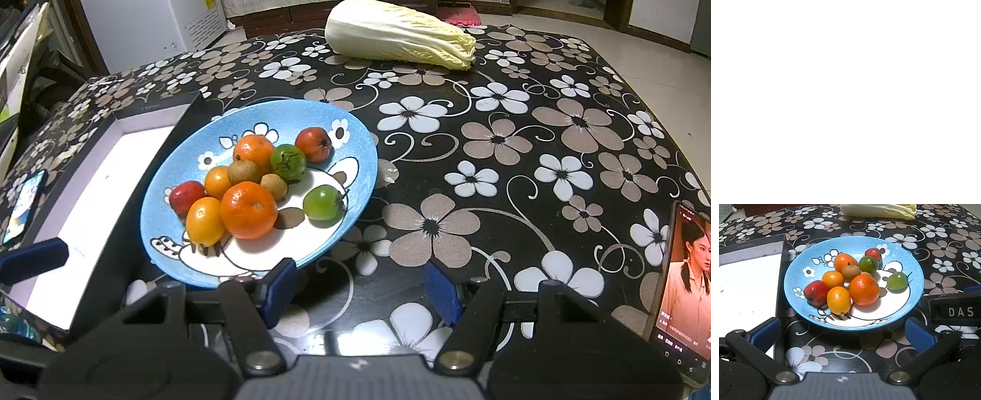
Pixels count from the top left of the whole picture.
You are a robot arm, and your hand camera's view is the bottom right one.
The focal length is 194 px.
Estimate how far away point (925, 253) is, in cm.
36.9
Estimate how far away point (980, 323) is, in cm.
9.9
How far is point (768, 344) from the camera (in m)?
0.12
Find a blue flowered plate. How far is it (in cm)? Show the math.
Position in the image: (915, 278)
Edges: (784, 282), (924, 285)
Size in the image = √((924 − 784)² + (285 − 282)²) = 140 px
Physical size ≈ 19.9 cm
Distance = focal length × physical size ÷ size in the image = 194 × 19.9 ÷ 140 = 27.6 cm
